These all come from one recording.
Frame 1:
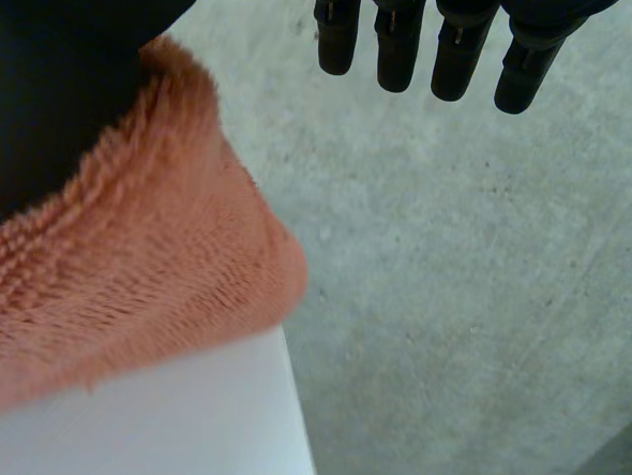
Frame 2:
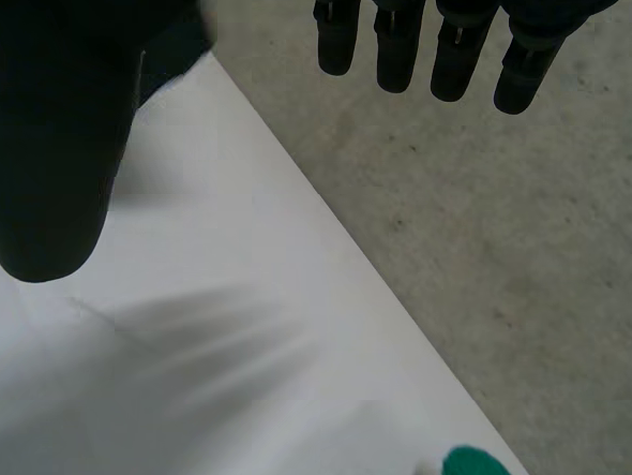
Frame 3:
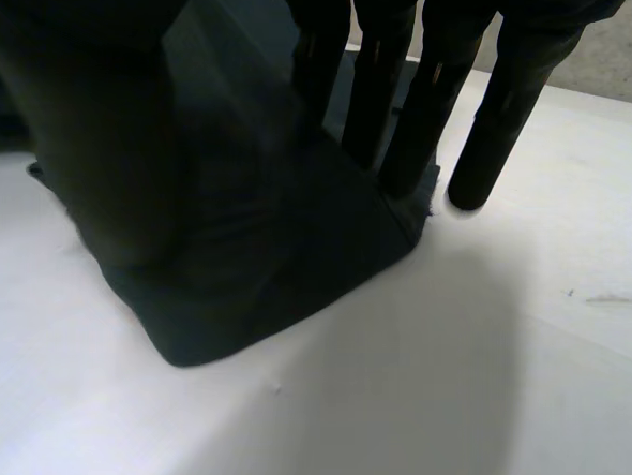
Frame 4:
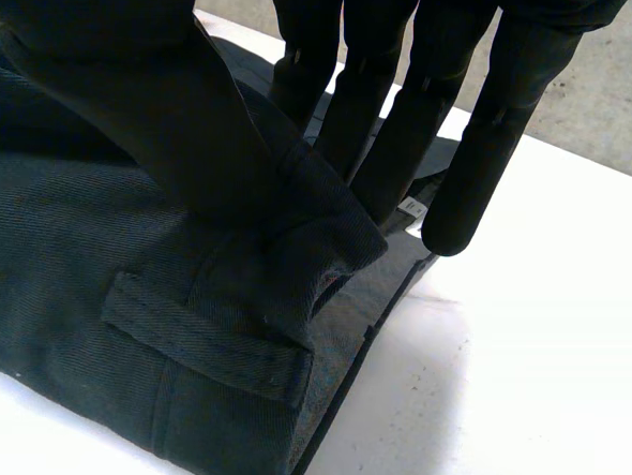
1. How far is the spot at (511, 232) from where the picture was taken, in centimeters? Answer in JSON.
{"value_cm": 31.6}
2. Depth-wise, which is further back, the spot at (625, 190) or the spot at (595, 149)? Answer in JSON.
{"value": "spot at (595, 149)"}
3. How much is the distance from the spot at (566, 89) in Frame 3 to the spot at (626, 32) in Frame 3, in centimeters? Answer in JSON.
{"value_cm": 8.4}
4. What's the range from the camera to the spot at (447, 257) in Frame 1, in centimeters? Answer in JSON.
{"value_cm": 62.0}
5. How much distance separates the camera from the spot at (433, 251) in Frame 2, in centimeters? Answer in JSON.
{"value_cm": 65.4}
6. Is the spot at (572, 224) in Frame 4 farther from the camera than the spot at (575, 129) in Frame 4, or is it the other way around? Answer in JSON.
{"value": "spot at (575, 129) in Frame 4"}
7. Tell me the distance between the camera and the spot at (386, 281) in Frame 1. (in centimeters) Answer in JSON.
{"value_cm": 61.6}
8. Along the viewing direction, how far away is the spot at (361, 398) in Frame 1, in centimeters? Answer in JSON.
{"value_cm": 70.2}
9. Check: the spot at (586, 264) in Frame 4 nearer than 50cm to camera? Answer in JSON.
{"value": true}
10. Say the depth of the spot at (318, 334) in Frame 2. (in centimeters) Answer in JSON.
{"value_cm": 39.5}
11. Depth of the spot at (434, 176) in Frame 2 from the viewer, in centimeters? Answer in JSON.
{"value_cm": 65.1}
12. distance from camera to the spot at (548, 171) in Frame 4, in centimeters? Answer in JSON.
{"value_cm": 49.0}
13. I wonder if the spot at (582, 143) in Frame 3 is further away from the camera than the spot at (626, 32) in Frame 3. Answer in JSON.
{"value": false}
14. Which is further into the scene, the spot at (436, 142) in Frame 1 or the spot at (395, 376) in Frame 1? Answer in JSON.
{"value": "spot at (395, 376) in Frame 1"}
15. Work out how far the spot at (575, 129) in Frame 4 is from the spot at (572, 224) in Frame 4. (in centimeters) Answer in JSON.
{"value_cm": 30.2}
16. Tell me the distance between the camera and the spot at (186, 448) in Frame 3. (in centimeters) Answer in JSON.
{"value_cm": 12.6}
